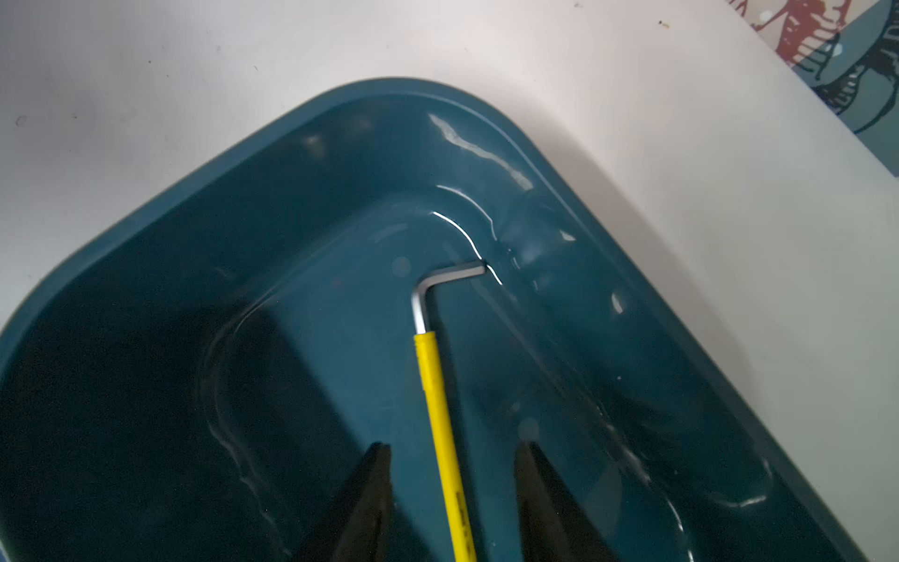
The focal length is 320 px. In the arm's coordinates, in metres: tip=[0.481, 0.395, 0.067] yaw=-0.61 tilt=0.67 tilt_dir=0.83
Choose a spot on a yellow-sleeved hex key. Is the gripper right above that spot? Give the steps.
Yellow-sleeved hex key: at (433, 380)
Going straight down, the gripper lands at: (442, 426)
Gap right in the image ≈ -0.004 m
Gap up in the image ≈ 0.018 m
Image right, in the arm's axes = (cos(yaw), sin(yaw)) = (cos(-0.61), sin(-0.61)) = (0.820, -0.573)
Image up, in the arm's axes = (-sin(yaw), cos(yaw)) = (0.573, 0.820)
Move = gap right × image right + gap up × image up = -0.004 × (0.820, -0.573) + 0.018 × (0.573, 0.820) = (0.007, 0.017) m
New position = tip + move = (0.481, 0.395) + (0.007, 0.017) = (0.488, 0.412) m
Length of the move = √(0.007² + 0.017²) = 0.018 m
Lined up (within 0.02 m)? 0.018 < 0.02, so yes
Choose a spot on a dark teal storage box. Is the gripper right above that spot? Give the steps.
Dark teal storage box: at (146, 243)
Going straight down, the gripper lands at: (442, 426)
Gap right in the image ≈ -0.087 m
Gap up in the image ≈ 0.056 m
Image right, in the arm's axes = (cos(yaw), sin(yaw)) = (cos(-0.61), sin(-0.61)) = (0.820, -0.573)
Image up, in the arm's axes = (-sin(yaw), cos(yaw)) = (0.573, 0.820)
Move = gap right × image right + gap up × image up = -0.087 × (0.820, -0.573) + 0.056 × (0.573, 0.820) = (-0.039, 0.096) m
New position = tip + move = (0.481, 0.395) + (-0.039, 0.096) = (0.442, 0.491) m
Length of the move = √((-0.039)² + 0.096²) = 0.104 m
Lined up (within 0.02 m)? 0.104 ≥ 0.02, so no
